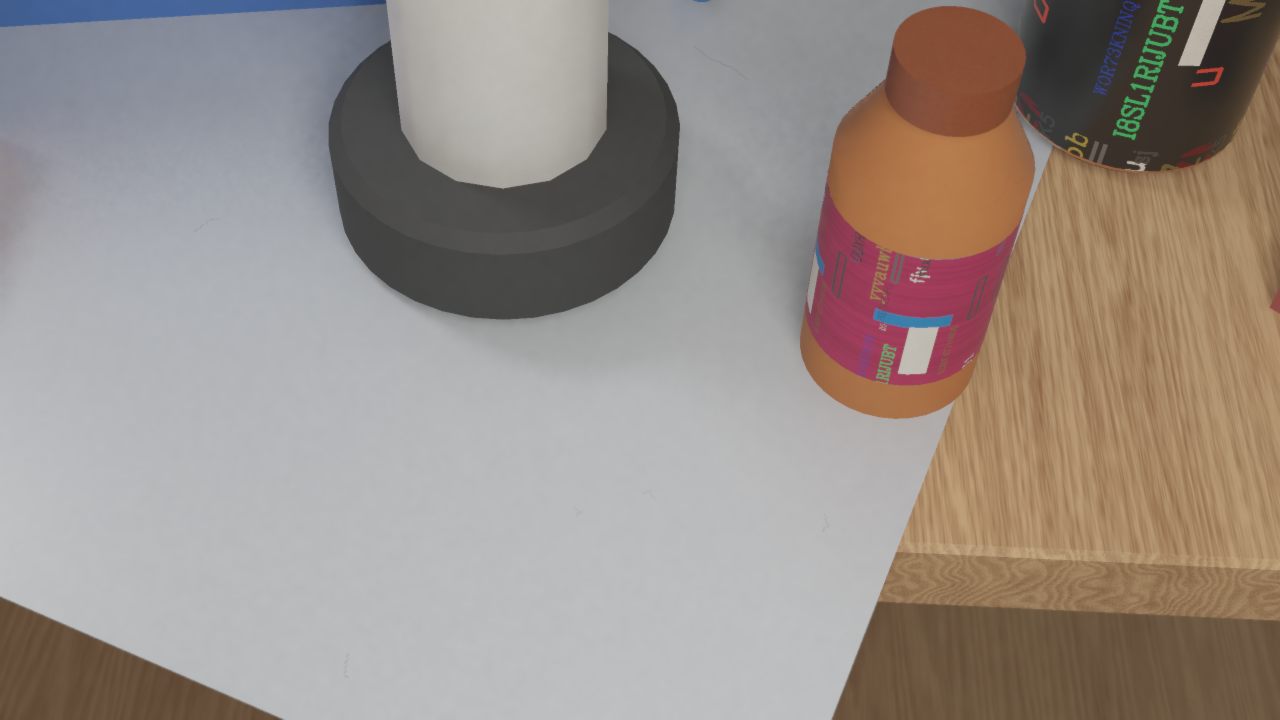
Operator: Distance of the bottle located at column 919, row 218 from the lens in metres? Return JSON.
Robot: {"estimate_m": 0.377}
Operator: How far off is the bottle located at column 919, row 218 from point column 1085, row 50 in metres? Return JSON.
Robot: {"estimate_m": 0.124}
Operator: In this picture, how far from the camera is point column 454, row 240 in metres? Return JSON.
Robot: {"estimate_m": 0.428}
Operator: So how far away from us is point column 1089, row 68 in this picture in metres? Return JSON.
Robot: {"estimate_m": 0.470}
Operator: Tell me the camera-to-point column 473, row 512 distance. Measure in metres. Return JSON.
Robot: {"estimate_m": 0.414}
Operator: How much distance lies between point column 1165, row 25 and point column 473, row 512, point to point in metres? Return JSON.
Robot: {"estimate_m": 0.232}
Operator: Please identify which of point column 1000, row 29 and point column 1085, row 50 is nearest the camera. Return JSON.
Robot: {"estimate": "point column 1000, row 29"}
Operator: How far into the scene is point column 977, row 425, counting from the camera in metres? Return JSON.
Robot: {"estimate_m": 0.437}
